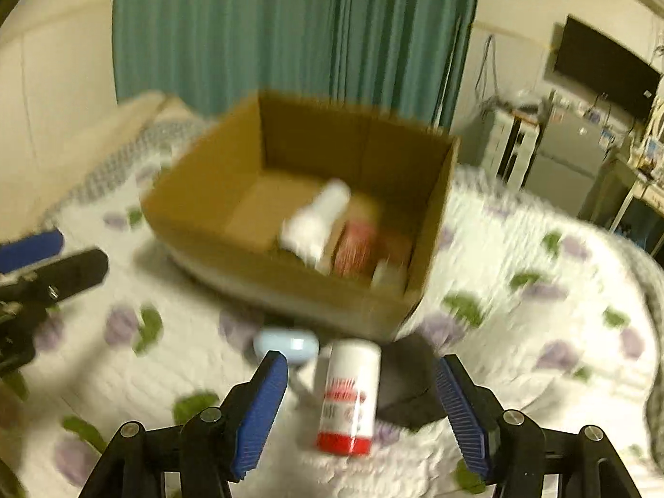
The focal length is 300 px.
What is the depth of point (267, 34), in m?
1.072
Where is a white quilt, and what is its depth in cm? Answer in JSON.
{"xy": [542, 314], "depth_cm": 22.9}
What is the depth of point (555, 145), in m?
1.224
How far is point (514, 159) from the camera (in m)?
1.367
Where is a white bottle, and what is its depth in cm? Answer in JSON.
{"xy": [345, 431], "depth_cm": 16.7}
